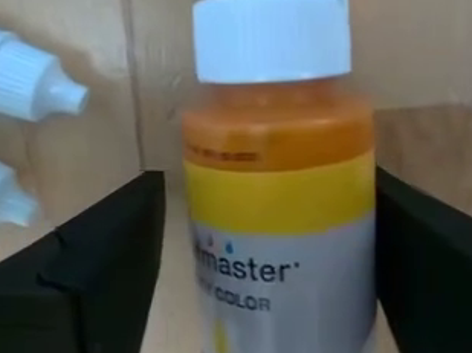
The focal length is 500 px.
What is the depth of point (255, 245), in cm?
7.7
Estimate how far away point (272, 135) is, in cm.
7.4
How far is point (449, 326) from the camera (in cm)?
7.0
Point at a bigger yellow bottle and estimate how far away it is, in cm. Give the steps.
Pixel: (278, 133)
Edge pixels: (184, 113), (369, 109)
Apparent size = sqrt((369 - 184)**2 + (113 - 109)**2) = 185 px
Physical size ~ 3.0 cm
Depth = focal length * physical size / apparent size = 500 * 3.0 / 185 = 8.1 cm
